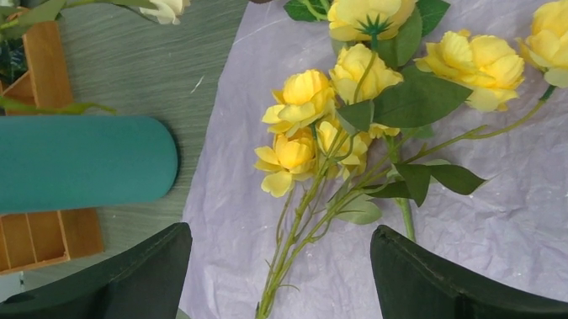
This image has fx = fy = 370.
Query: If a spotlight crossed the photo starting at the right edge, would it light the teal vase at <20, 164> before or after lighting the centre?
Result: after
Query: After exchanging the two side halves of this picture, would the left half contain the part of the lilac paper at <545, 231>?
Result: yes
